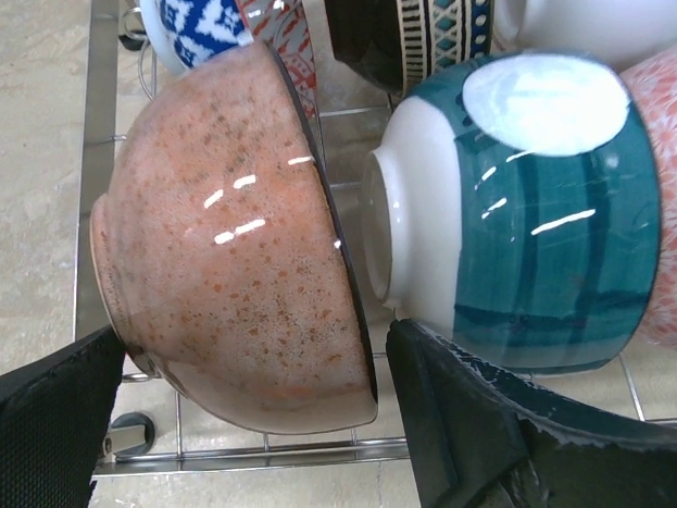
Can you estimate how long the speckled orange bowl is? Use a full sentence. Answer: Judging from the image, the speckled orange bowl is about 10 centimeters long.
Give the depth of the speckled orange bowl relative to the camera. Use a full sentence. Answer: The camera is separated from the speckled orange bowl by 11 centimeters.
